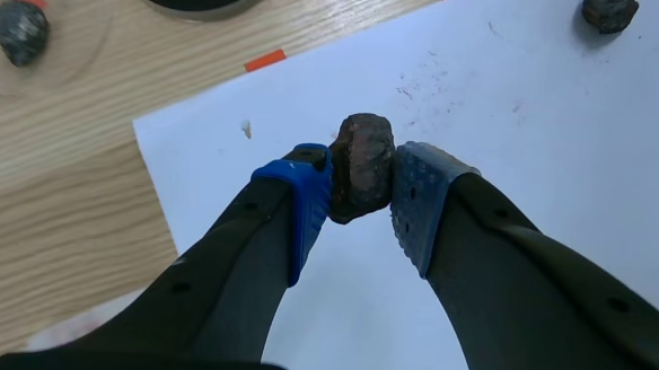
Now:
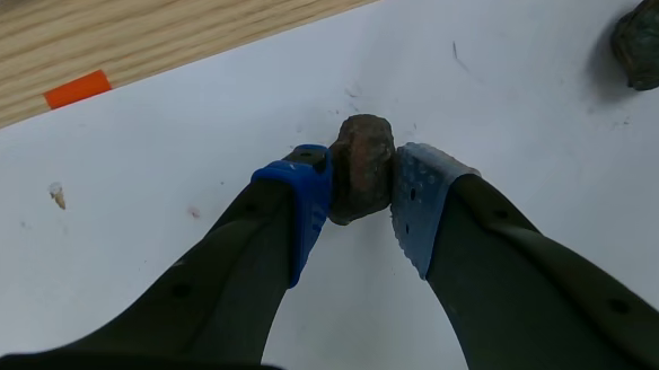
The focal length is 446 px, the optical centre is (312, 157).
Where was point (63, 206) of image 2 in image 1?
[249, 137]
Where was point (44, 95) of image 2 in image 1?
[245, 65]
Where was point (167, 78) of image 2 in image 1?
[319, 50]
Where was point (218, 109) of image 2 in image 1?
[350, 68]
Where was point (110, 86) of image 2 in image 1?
[284, 57]
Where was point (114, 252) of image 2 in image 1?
hidden
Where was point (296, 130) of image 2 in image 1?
[398, 77]
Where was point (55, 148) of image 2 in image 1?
[247, 97]
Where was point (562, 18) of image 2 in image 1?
[549, 3]
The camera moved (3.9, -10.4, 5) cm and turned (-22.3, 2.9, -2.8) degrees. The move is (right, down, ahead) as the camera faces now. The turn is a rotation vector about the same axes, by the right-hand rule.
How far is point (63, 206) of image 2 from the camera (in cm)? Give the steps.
Same point in image 1: (249, 137)
Lens distortion: small
Corrected for the turn = (249, 137) rotated by (22.3, -2.9, 2.8) degrees = (224, -55)
Disparity in y = -55 - 206 = -261 px
Pixels from centre = -55 - 157 = -212 px
Depth = (focal length * move down - pixels from centre * move ahead) / disparity = (446 * (-10.4) - (-212) * 5) / (-261) = (-4638.4 - (-1060)) / (-261) = -3578.4 / (-261) = 13.7 cm
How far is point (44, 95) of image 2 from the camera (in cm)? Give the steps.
Same point in image 1: (245, 65)
Lens distortion: small
Corrected for the turn = (245, 65) rotated by (22.3, -2.9, 2.8) degrees = (217, -150)
Disparity in y = -150 - 95 = -245 px
Pixels from centre = -150 - 157 = -307 px
Depth = (focal length * move down - pixels from centre * move ahead) / disparity = (446 * (-10.4) - (-307) * 5) / (-245) = (-4638.4 - (-1535)) / (-245) = -3103.4 / (-245) = 12.7 cm
